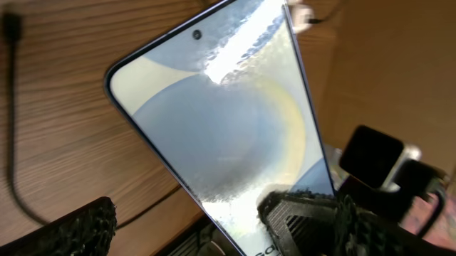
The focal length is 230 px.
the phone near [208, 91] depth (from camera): 0.096 m
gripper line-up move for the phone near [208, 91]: 0.008 m to the left / 0.044 m up
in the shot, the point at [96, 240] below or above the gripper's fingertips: below
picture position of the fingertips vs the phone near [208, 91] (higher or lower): lower
